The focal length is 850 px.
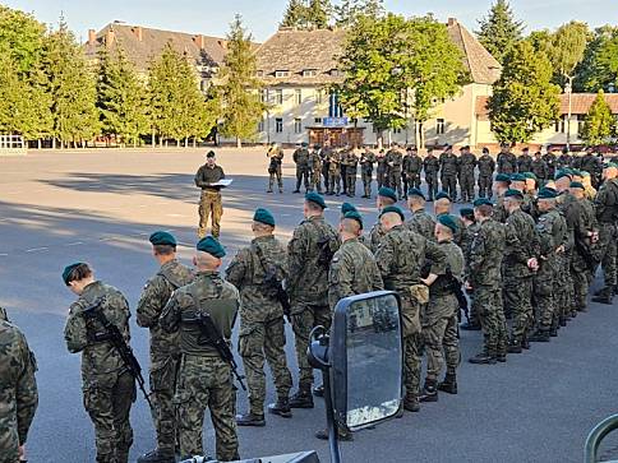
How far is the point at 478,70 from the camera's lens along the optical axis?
75.2 metres

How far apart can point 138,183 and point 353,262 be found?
27.0 meters

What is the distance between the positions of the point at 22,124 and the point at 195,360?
199 ft

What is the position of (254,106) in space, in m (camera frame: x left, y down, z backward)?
(5.02, -11.58, -78.87)

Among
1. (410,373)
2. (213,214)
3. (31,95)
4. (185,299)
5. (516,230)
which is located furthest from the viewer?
(31,95)

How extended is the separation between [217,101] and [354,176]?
50.5 m

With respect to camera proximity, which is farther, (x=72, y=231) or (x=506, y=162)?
(x=506, y=162)

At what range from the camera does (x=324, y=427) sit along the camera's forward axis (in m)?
7.73

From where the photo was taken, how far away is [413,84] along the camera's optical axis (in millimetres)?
63288

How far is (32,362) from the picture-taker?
17.2ft

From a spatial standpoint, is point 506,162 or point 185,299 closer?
point 185,299

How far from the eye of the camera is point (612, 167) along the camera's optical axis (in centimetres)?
1526

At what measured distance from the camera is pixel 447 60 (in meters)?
63.8

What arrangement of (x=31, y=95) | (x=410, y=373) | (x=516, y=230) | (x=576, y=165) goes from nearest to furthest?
1. (x=410, y=373)
2. (x=516, y=230)
3. (x=576, y=165)
4. (x=31, y=95)

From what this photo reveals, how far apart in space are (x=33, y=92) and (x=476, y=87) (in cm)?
3665

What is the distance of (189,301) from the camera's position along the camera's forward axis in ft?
21.0

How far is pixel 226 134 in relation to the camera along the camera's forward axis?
79.1 m

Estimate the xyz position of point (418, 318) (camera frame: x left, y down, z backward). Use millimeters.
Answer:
(-1074, 854, -8346)

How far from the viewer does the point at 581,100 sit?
71840 millimetres

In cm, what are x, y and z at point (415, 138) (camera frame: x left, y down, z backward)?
(-878, -767, -6983)

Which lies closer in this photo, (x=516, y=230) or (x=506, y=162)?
(x=516, y=230)

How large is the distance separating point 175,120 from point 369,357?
72.8 meters

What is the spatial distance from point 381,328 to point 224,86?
77.5m
